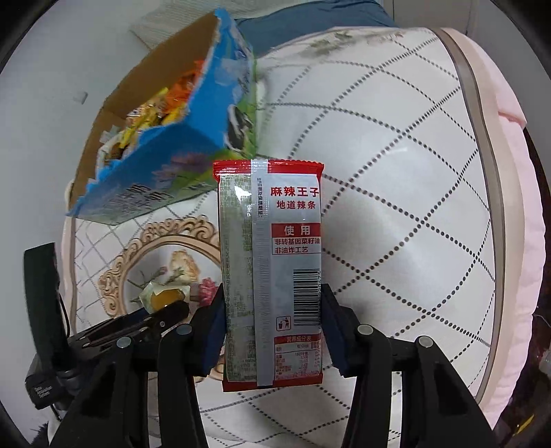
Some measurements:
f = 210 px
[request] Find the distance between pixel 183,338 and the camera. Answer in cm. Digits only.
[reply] 7
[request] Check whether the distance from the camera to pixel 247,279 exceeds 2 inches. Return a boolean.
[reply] true
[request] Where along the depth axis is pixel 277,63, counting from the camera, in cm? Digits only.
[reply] 20
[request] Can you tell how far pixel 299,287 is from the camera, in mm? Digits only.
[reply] 105
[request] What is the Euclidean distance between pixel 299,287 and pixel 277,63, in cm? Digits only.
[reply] 25
